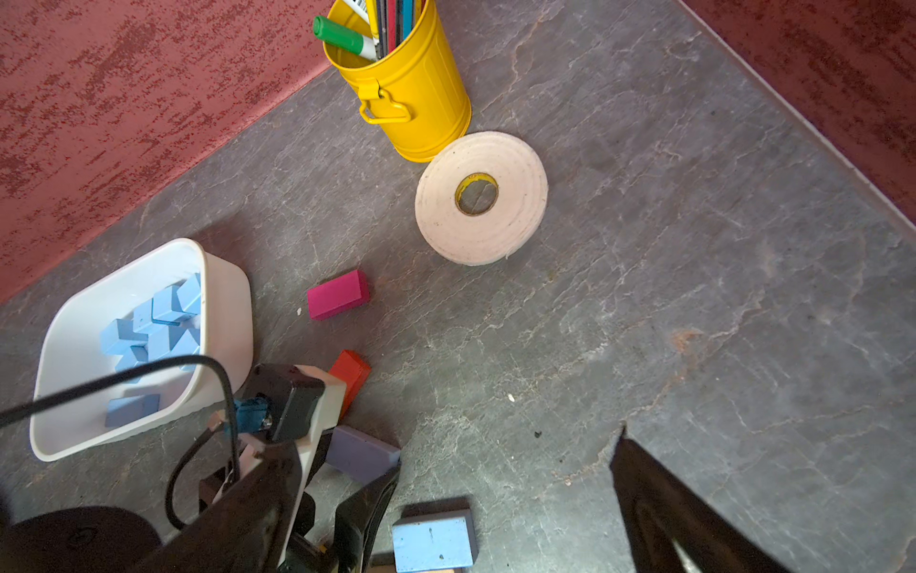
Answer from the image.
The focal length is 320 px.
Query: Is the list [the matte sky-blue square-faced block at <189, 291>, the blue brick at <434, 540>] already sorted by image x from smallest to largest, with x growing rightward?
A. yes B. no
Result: A
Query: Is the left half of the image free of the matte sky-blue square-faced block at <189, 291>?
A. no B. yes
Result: A
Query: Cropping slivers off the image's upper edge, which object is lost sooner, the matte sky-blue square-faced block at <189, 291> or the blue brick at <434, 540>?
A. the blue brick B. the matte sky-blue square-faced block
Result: B
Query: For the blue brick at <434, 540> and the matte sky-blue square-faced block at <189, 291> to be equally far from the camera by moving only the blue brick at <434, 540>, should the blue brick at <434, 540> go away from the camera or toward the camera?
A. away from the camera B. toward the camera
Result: A
